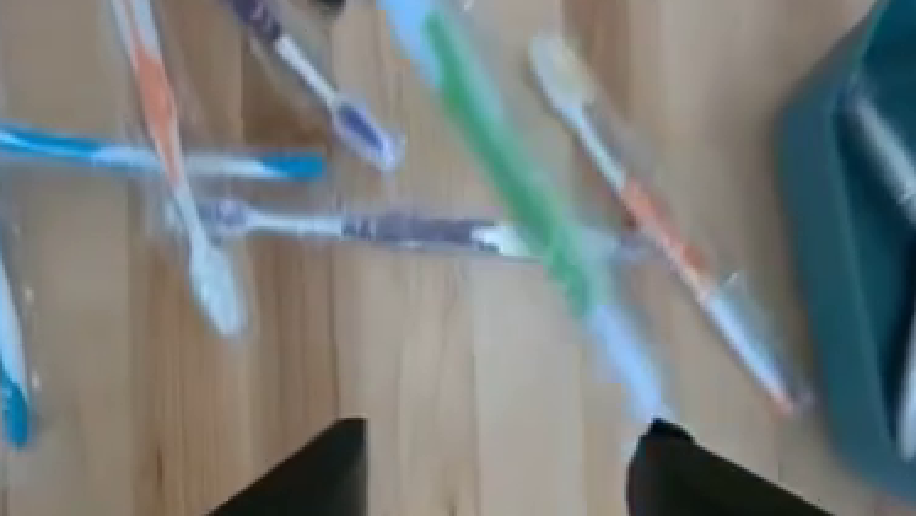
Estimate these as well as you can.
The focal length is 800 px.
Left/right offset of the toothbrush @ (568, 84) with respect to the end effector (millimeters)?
47 mm to the right, roughly.
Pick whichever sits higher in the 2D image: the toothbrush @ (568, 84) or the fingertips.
In the 2D image, the toothbrush @ (568, 84) appears higher than the fingertips.
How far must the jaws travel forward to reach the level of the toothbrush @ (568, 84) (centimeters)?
Roughly 24.2 cm ahead of the tips.
